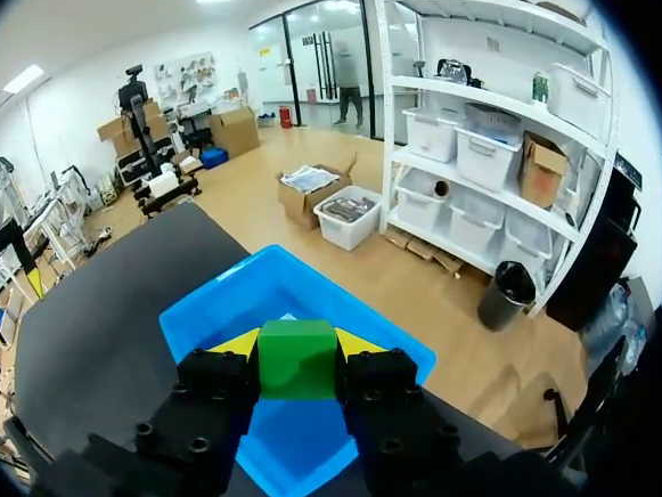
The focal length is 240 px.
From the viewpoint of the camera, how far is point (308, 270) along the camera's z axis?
25.2 cm

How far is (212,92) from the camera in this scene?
3.047 m

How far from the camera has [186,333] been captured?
9.23 inches

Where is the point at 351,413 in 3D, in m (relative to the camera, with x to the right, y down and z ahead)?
(0.008, 0.056, 0.068)

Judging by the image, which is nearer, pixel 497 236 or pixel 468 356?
pixel 468 356

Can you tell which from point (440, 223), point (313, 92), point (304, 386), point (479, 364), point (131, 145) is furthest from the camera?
point (313, 92)

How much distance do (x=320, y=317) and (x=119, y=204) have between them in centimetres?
333.5

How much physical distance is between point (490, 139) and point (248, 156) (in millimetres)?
2654

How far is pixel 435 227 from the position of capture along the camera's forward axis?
50.27 inches

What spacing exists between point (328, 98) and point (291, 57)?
3.312 ft

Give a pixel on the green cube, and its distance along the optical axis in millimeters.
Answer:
[295,364], 95 millimeters

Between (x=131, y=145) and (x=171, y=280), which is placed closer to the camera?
(x=171, y=280)

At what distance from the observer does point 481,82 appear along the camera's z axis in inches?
34.04

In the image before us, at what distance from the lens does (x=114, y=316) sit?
0.888 feet

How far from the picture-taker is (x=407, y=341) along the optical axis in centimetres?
18.5

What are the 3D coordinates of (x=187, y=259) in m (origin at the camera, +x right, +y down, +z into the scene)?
(-0.254, 0.020, 0.375)

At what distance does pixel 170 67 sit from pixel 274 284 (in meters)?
4.154

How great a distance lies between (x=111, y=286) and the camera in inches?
12.48
